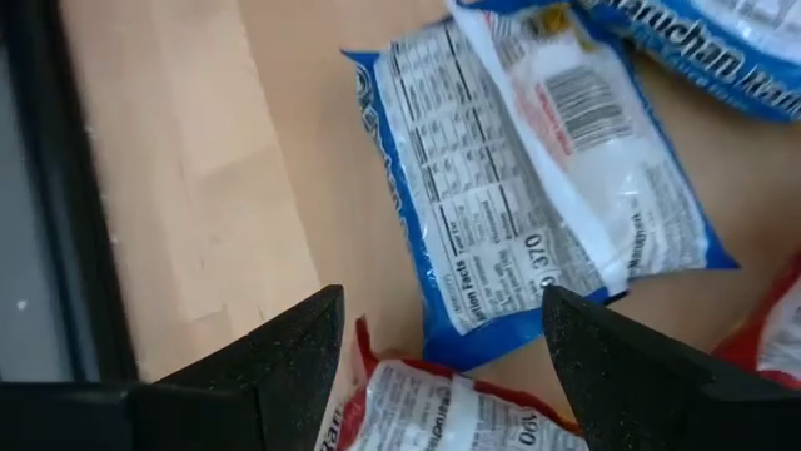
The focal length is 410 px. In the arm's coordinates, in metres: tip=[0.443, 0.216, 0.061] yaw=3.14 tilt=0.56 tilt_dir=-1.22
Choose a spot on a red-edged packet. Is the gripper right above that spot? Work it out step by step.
Red-edged packet: pixel (437, 407)
Going straight down, the gripper lands at: (455, 300)
Gap right in the picture ≈ -0.007 m
Gap up in the picture ≈ -0.036 m
Picture right, in the arm's axes = (cos(yaw), sin(yaw)) = (cos(3.14), sin(3.14)) = (-1.000, 0.002)
Picture up, in the arm's axes = (-sin(yaw), cos(yaw)) = (-0.002, -1.000)
Move = gap right × picture right + gap up × picture up = -0.007 × (-1.000, 0.002) + (-0.036) × (-0.002, -1.000) = (0.007, 0.036) m
Goal = tip + move = (0.443, 0.216) + (0.007, 0.036) = (0.450, 0.252) m
Length of the move = √(0.007² + 0.036²) = 0.037 m
Lined up (within 0.02 m)? 0.037 ≥ 0.02, so no
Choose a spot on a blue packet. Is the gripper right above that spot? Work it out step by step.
Blue packet: pixel (526, 214)
Going straight down, the gripper lands at: (455, 300)
Gap right in the picture ≈ 0.026 m
Gap up in the picture ≈ 0.029 m
Picture right, in the arm's axes = (cos(yaw), sin(yaw)) = (cos(3.14), sin(3.14)) = (-1.000, 0.002)
Picture up, in the arm's axes = (-sin(yaw), cos(yaw)) = (-0.002, -1.000)
Move = gap right × picture right + gap up × picture up = 0.026 × (-1.000, 0.002) + 0.029 × (-0.002, -1.000) = (-0.026, -0.029) m
Goal = tip + move = (0.443, 0.216) + (-0.026, -0.029) = (0.417, 0.187) m
Length of the move = √((-0.026)² + (-0.029)²) = 0.039 m
Lined up (within 0.02 m)? 0.039 ≥ 0.02, so no
